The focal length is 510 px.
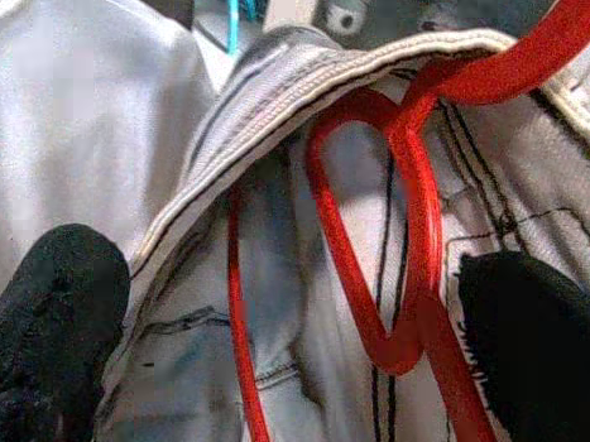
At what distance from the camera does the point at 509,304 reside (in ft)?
0.292

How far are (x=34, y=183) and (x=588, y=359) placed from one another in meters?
0.320

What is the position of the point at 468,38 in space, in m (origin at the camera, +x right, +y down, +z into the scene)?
(0.030, -0.031, 0.091)

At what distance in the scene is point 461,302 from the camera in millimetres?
104

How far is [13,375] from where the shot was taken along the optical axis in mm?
60

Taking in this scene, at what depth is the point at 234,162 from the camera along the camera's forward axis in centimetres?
11.3

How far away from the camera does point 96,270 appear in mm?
85

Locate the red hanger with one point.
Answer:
(406, 231)

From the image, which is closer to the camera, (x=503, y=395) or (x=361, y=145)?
(x=503, y=395)

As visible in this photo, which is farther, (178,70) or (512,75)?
(178,70)

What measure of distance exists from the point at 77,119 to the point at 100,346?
0.273 metres

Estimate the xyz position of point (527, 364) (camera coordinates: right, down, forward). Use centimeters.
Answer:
(3.7, 2.3, 8.5)

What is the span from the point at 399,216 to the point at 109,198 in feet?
0.870

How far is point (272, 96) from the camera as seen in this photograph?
0.115 m

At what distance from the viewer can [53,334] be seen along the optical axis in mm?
69

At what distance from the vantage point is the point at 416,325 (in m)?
0.108

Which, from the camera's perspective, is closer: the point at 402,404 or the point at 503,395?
the point at 503,395

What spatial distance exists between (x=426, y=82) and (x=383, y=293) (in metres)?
0.054
